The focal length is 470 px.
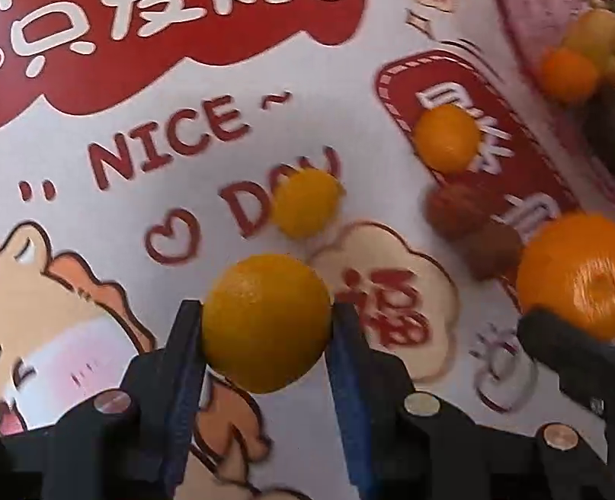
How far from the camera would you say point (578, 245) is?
0.417ft

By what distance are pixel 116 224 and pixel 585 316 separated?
211mm

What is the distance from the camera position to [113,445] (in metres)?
0.07

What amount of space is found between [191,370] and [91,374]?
0.450 ft

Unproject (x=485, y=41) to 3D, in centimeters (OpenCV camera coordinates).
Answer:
(14.1, -15.6, 31.8)

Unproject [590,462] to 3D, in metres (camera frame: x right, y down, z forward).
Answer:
(0.047, 0.036, 0.061)

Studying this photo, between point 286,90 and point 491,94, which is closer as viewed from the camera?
point 286,90

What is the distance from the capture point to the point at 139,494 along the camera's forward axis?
2.52 inches

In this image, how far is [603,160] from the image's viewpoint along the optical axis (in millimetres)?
264

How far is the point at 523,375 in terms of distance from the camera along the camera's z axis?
0.765 feet

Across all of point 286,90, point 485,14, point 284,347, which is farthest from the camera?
point 485,14

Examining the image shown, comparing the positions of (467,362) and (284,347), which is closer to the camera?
(284,347)

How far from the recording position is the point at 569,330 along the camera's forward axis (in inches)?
4.71

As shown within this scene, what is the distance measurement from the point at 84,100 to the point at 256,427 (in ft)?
0.68

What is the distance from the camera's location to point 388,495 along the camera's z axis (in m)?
0.07

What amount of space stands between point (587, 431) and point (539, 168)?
171mm

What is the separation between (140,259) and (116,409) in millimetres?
159

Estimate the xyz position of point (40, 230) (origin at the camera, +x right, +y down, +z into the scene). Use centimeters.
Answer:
(-13.9, -0.7, 21.6)

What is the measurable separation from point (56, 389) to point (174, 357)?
0.15 m

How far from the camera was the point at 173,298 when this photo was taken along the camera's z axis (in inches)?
8.59

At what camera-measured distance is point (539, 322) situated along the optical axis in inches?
4.99

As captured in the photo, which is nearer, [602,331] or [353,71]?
[602,331]

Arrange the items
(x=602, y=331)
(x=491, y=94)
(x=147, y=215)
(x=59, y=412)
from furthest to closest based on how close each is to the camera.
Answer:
(x=491, y=94) → (x=147, y=215) → (x=59, y=412) → (x=602, y=331)
